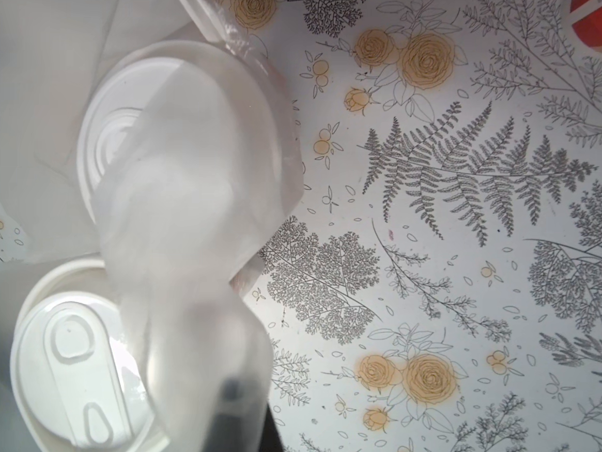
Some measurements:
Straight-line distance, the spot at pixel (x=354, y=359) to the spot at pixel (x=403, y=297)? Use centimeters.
About 7 cm apart.
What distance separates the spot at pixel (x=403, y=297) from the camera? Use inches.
Maybe 12 in.
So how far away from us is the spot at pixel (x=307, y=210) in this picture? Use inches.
The camera is 12 in from the spot at pixel (x=307, y=210).
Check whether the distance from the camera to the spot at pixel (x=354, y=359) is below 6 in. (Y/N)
N
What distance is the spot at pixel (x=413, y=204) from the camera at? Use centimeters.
Roughly 30 cm.
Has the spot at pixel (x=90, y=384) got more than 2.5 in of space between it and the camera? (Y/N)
Y
